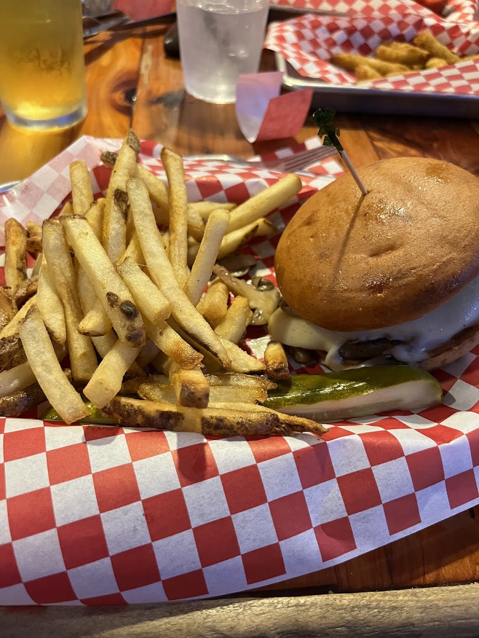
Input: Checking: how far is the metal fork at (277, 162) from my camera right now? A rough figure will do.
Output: The metal fork at (277, 162) sits about 21 inches away.
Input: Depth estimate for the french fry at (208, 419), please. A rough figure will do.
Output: I'd estimate 12 inches.
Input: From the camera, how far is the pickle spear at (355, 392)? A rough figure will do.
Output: About 13 inches.
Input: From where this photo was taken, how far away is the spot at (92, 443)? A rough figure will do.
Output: 12 inches or so.
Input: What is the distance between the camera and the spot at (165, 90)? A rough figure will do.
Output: 26 inches.
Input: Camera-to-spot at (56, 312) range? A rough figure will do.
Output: Estimated at 13 inches.
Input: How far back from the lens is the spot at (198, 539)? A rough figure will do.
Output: Looks like 11 inches.
